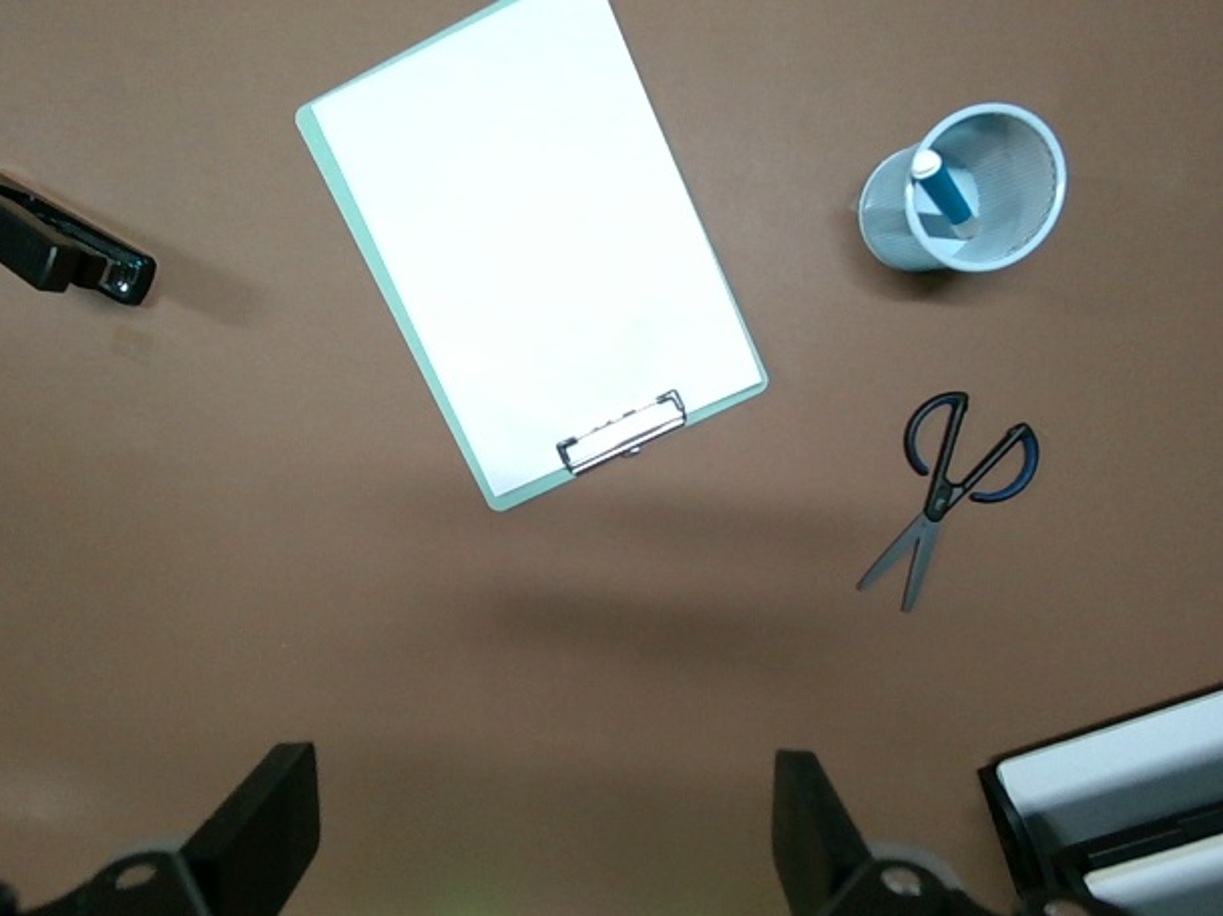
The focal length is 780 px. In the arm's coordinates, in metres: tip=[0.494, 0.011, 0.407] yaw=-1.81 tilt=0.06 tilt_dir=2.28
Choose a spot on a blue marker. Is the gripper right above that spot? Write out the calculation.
Blue marker: at (930, 171)
Where the gripper would land: (602, 475)
Gap right in the picture ≈ 0.182 m
Gap up in the picture ≈ 0.181 m
Picture right, in the arm's axes = (cos(yaw), sin(yaw)) = (cos(-1.81), sin(-1.81)) = (-0.237, -0.972)
Picture up, in the arm's axes = (-sin(yaw), cos(yaw)) = (0.972, -0.237)
Move = gap right · picture right + gap up · picture up = 0.182 · (-0.237, -0.972) + 0.181 · (0.972, -0.237) = (0.133, -0.220) m
Target = tip + move = (0.494, 0.011) + (0.133, -0.220) = (0.627, -0.209) m
Length of the move = √(0.133² + (-0.220)²) = 0.257 m
Lined up (within 0.02 m)? 0.257 ≥ 0.02, so no
